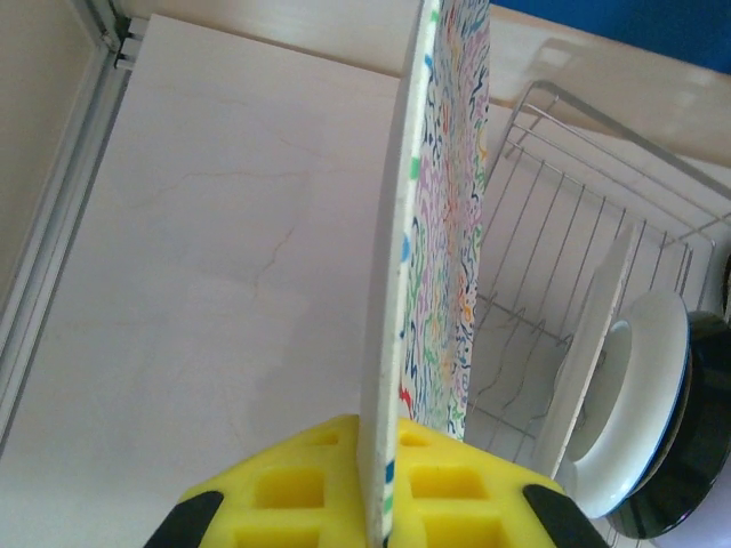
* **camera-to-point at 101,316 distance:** 42.4 centimetres
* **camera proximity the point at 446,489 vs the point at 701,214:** the point at 446,489
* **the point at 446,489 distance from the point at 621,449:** 30.1 centimetres
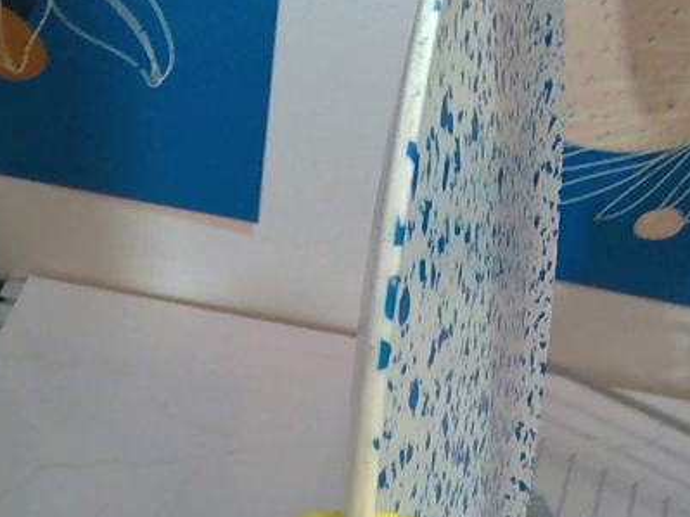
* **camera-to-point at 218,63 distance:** 46.7 centimetres
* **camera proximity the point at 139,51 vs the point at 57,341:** the point at 139,51
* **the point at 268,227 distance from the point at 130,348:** 17.9 centimetres
